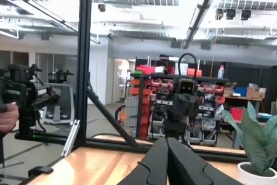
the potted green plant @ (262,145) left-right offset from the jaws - 25.9 cm to the right
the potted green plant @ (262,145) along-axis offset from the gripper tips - 30.7 cm
